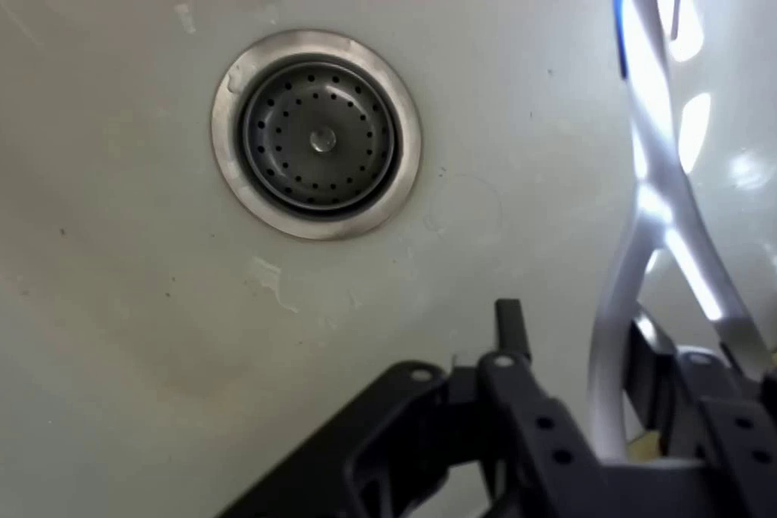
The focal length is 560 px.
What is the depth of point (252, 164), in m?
0.296
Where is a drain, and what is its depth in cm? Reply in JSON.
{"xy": [314, 116], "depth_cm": 30.2}
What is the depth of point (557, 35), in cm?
28.3
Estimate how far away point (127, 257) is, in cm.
30.9
